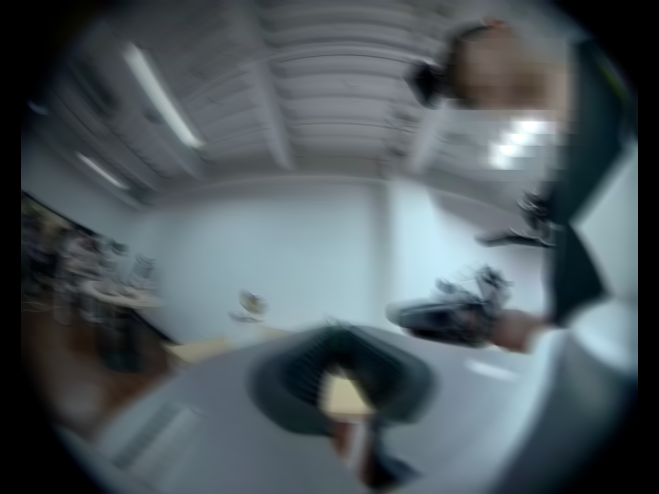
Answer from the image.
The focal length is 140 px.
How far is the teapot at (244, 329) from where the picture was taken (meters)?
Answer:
0.64m or so.
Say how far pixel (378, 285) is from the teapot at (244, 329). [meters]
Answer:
approx 1.16m
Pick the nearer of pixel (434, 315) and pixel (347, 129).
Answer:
Pretty sure it's pixel (434, 315).
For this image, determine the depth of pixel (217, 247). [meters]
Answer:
Approximately 1.55m.
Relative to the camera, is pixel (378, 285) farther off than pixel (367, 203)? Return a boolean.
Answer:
False
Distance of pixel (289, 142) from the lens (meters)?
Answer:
Roughly 1.46m from the viewpoint.
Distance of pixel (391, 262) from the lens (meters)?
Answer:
That's 1.30m.
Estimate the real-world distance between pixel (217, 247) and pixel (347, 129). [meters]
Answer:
Roughly 2.08m in a straight line.
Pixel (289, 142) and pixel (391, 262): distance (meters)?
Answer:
It's about 1.75m.
